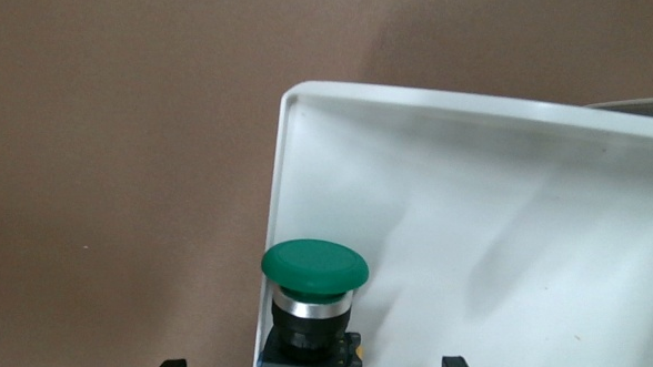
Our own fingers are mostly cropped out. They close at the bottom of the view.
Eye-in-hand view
Check the distance from my fingertips to the green button. Use a full sentence. Answer: Measured from the fingertips, the green button is 1.7 in away.
